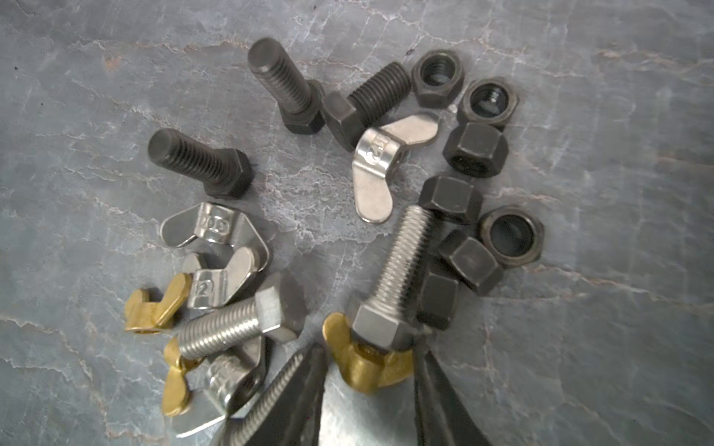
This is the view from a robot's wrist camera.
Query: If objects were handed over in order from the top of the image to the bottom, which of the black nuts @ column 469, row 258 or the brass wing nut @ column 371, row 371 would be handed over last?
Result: the brass wing nut
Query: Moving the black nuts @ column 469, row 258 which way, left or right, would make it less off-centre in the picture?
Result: left
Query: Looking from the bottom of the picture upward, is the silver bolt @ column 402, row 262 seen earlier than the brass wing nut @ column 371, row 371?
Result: no
